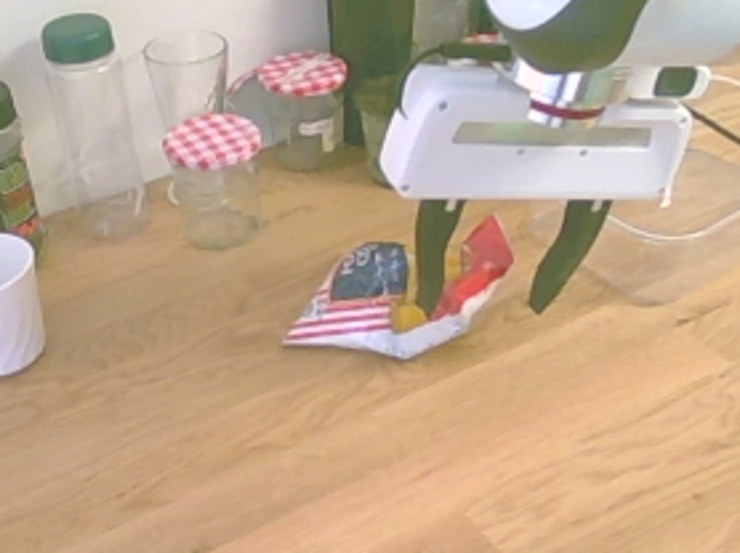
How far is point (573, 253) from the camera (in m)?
0.717
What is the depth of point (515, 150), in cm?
64.5
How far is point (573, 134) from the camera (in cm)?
65.3
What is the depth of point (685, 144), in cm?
67.2
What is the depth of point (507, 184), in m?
0.658
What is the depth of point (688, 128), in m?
0.662
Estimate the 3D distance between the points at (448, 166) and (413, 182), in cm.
2.3
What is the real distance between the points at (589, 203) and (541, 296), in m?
0.080
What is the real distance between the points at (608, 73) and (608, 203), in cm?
12.4
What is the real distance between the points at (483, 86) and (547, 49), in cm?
14.0
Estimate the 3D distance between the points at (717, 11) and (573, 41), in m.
0.072
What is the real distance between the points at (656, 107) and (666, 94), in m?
0.013
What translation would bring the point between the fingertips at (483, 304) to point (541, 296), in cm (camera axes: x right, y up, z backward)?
4.2, 0.6, -0.3
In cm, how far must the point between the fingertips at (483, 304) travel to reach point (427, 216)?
9.0
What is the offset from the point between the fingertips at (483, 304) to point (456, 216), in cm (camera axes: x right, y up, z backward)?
-2.9, 5.7, 6.7
